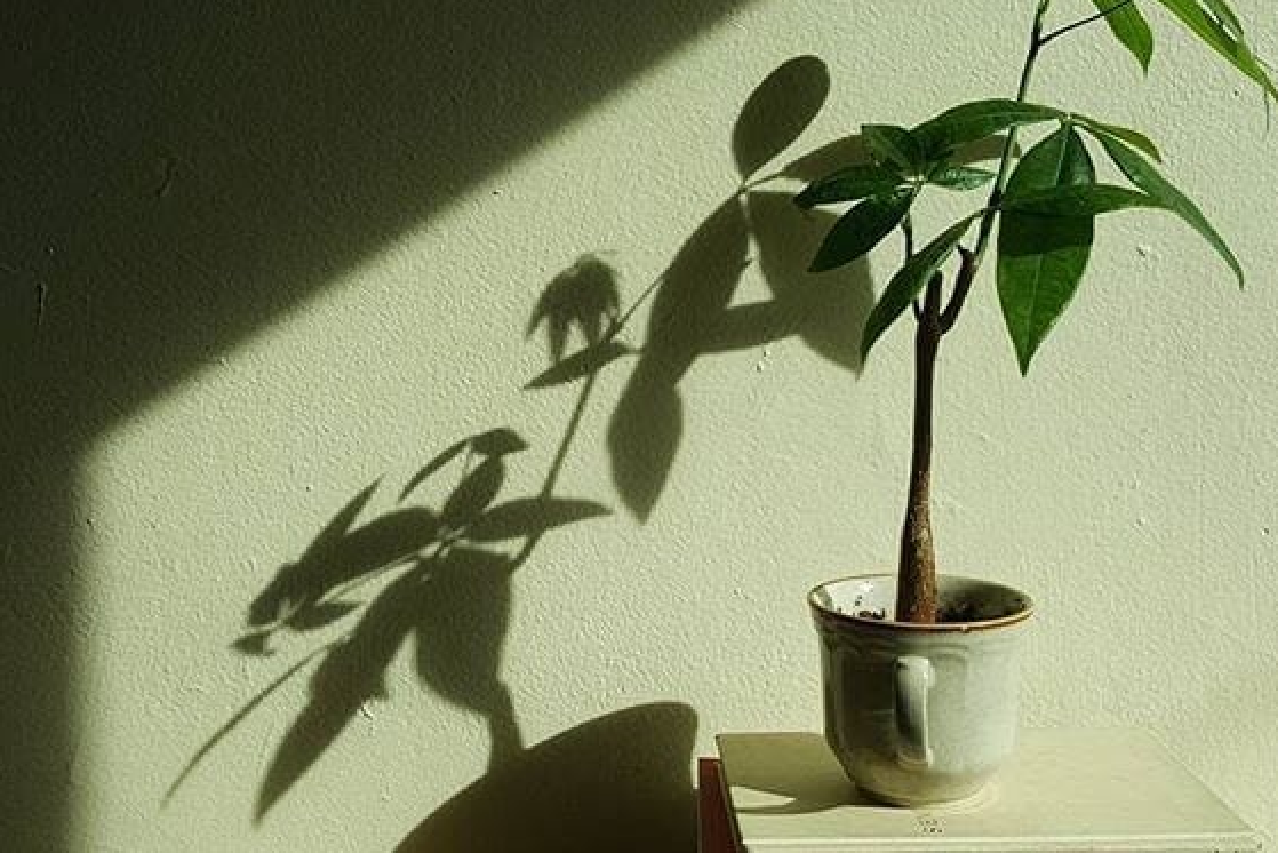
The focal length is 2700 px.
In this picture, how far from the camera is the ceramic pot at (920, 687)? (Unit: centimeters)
97.0 centimeters

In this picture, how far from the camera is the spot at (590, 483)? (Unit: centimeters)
109.5 centimeters

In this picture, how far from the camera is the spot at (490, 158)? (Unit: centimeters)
107.5 centimeters

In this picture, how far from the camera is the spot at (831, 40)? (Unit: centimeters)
106.8 centimeters

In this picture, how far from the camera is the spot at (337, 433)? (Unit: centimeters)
109.1 centimeters

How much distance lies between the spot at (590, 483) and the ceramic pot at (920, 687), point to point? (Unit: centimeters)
18.9 centimeters

